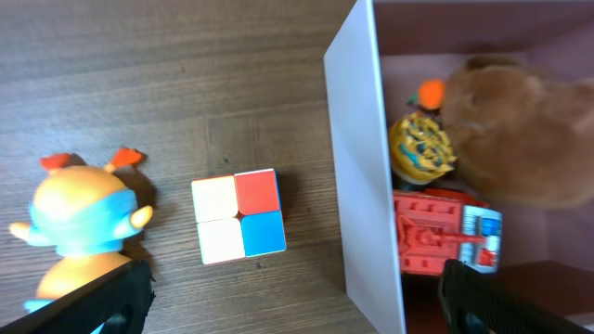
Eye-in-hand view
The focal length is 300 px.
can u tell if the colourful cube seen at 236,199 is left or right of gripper left
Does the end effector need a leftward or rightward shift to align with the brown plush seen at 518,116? right
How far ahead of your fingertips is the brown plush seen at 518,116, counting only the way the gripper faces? 11 cm
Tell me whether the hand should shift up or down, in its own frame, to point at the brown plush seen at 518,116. up
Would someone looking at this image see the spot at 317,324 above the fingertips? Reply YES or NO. NO
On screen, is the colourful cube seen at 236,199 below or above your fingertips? above
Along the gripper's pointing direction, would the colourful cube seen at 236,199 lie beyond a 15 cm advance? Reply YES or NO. NO
